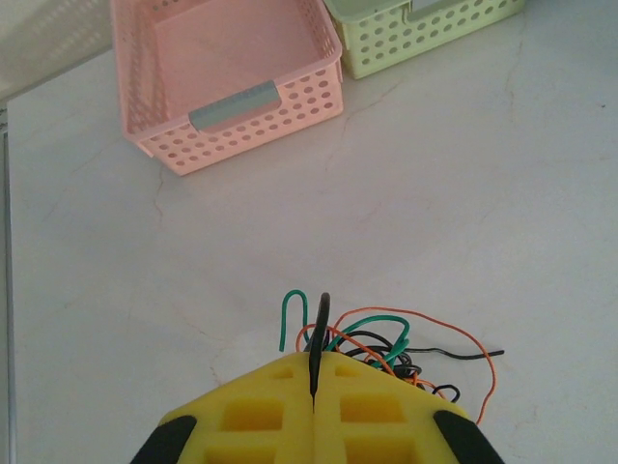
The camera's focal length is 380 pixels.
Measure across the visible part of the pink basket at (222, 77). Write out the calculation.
True size ≈ 21.2 cm
Edge pixels: (119, 88), (340, 83)
Size in the image = √((340 − 119)² + (88 − 83)²) = 221 px
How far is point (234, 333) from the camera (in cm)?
33.1
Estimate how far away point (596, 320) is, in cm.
27.4
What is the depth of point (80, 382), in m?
0.34
